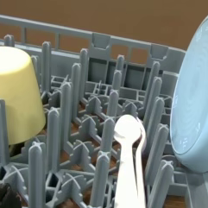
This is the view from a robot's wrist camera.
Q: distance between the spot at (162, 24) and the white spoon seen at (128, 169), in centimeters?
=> Just about 37.3 cm.
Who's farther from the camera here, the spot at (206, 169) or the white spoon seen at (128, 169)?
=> The white spoon seen at (128, 169) is the farther one.
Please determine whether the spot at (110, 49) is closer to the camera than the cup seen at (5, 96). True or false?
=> False.
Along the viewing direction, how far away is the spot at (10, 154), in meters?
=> 0.326 m, roughly.
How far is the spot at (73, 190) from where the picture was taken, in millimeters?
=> 281 mm or so.
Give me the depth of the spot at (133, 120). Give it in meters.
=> The camera is 0.350 m from the spot at (133, 120).
